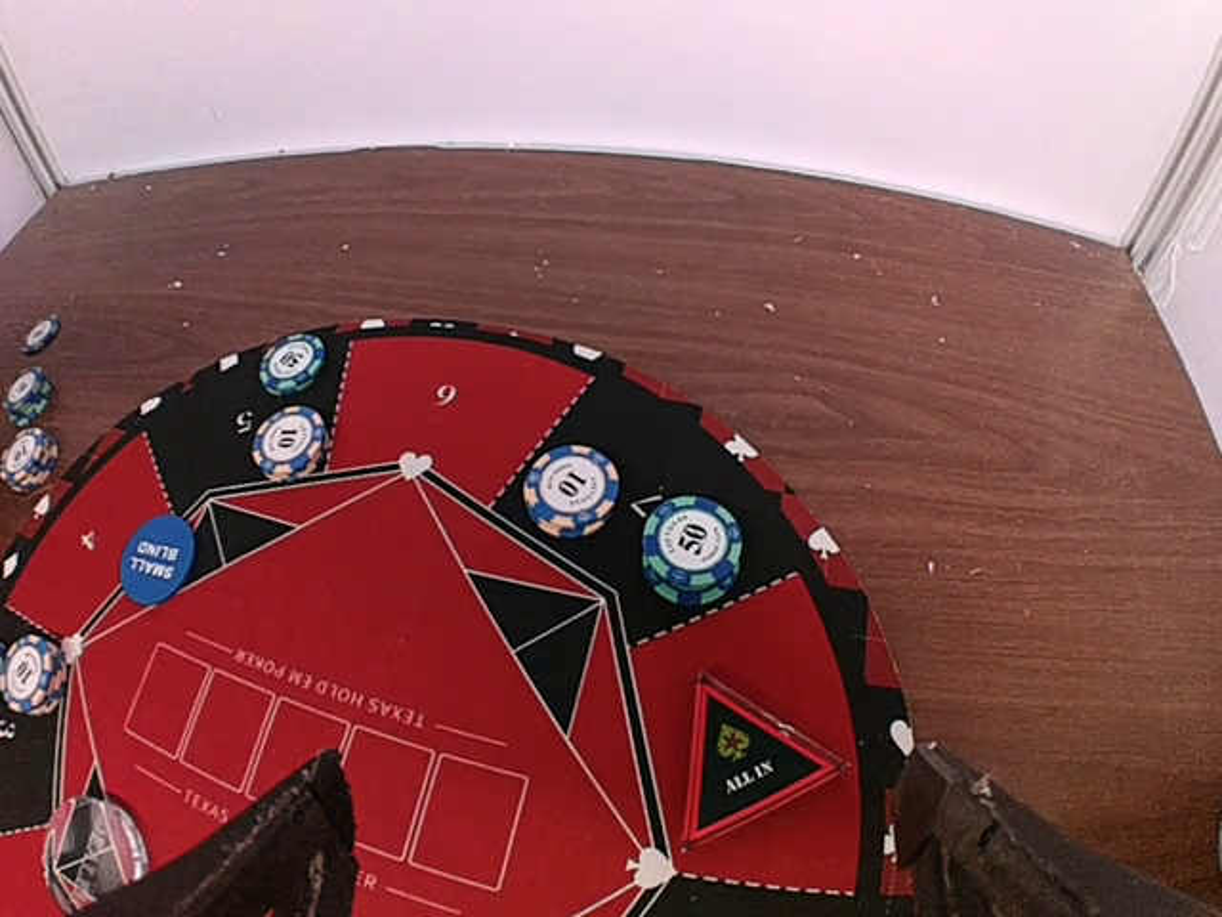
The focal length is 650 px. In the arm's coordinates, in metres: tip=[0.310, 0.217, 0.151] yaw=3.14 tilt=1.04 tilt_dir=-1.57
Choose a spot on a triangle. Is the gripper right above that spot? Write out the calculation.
Triangle: pixel (753, 765)
Going straight down, the gripper lands at: (637, 835)
Error right in the picture ≈ 0.043 m
Error up in the picture ≈ 0.024 m
Picture right, in the arm's axes = (cos(yaw), sin(yaw)) = (cos(3.14), sin(3.14)) = (-1.000, 0.002)
Picture up, in the arm's axes = (-sin(yaw), cos(yaw)) = (-0.002, -1.000)
Move = error right · picture right + error up · picture up = 0.043 · (-1.000, 0.002) + 0.024 · (-0.002, -1.000) = (-0.043, -0.024) m
Target = tip + move = (0.310, 0.217) + (-0.043, -0.024) = (0.267, 0.193) m
Distance to move = √((-0.043)² + (-0.024)²) = 0.049 m
Lined up (within 0.02 m)? 0.049 ≥ 0.02, so no
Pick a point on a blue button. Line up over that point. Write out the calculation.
Blue button: pixel (159, 554)
Going straight down, the gripper lands at: (637, 835)
Error right in the picture ≈ -0.231 m
Error up in the picture ≈ 0.106 m
Picture right, in the arm's axes = (cos(yaw), sin(yaw)) = (cos(3.14), sin(3.14)) = (-1.000, 0.002)
Picture up, in the arm's axes = (-sin(yaw), cos(yaw)) = (-0.002, -1.000)
Move = error right · picture right + error up · picture up = -0.231 · (-1.000, 0.002) + 0.106 · (-0.002, -1.000) = (0.231, -0.106) m
Target = tip + move = (0.310, 0.217) + (0.231, -0.106) = (0.541, 0.111) m
Distance to move = √(0.231² + (-0.106)²) = 0.254 m
Already lined up (within 0.02 m)? 0.254 ≥ 0.02, so no
